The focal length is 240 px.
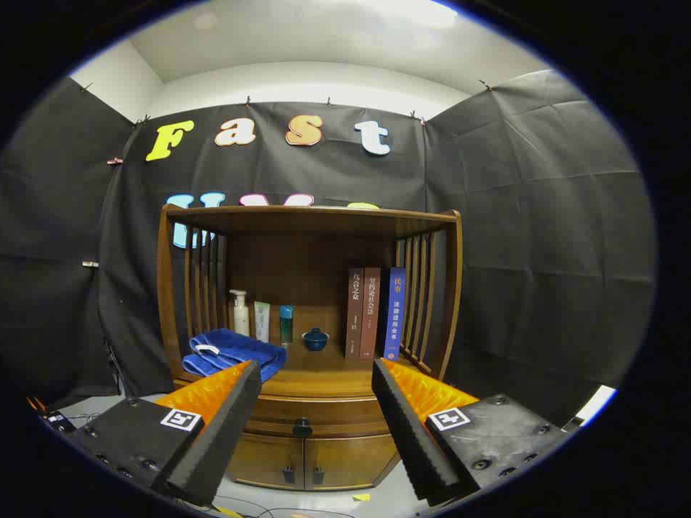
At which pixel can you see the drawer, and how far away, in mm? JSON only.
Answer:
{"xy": [303, 414], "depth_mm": 350}

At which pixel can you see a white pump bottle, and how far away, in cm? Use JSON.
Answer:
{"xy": [240, 312], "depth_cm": 59.3}

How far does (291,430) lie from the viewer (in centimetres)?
34.1

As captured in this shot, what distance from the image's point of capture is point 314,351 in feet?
1.944

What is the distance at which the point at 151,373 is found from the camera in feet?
2.754

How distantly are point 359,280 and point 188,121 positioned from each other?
1491 mm

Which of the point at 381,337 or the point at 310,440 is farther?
the point at 381,337

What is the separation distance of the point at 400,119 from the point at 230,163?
3.679 feet

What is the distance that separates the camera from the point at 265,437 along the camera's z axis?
13.15 inches

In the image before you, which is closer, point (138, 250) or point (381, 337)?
point (381, 337)

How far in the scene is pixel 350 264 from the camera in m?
0.733

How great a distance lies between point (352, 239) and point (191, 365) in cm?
59.8

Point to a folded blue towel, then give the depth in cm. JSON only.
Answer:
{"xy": [227, 352], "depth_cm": 40.2}

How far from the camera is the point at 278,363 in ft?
1.546

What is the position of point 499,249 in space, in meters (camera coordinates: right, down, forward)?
(0.624, -0.052, 0.801)

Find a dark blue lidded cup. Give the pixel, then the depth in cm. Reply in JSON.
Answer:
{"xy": [314, 339], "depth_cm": 58.2}

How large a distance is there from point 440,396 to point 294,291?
0.657 meters

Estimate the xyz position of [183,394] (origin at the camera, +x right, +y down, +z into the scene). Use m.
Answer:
(-0.074, 0.073, 0.073)

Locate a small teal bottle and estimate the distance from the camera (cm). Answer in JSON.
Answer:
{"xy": [286, 324], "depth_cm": 61.0}

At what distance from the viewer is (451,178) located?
3.575ft

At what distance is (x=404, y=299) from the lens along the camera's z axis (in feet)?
1.821

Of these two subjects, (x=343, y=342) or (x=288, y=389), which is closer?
(x=288, y=389)

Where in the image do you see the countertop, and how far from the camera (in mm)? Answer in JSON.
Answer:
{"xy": [324, 370], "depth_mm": 479}
